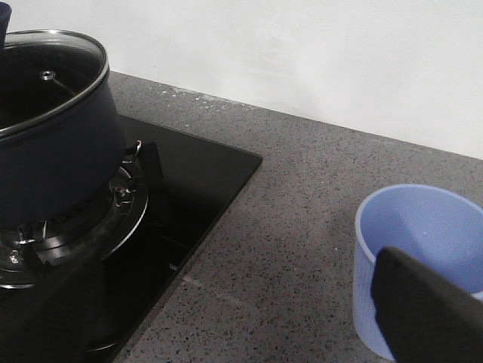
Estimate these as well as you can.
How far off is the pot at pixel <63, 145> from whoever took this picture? 0.261 meters.
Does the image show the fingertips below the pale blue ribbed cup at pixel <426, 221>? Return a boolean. True.
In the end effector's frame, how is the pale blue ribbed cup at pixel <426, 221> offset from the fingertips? 0.120 meters right, 0.046 meters down, 0.124 meters forward.
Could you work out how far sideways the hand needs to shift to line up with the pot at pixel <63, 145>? 0.127 meters left.
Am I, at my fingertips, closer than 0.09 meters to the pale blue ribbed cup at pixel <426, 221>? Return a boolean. False
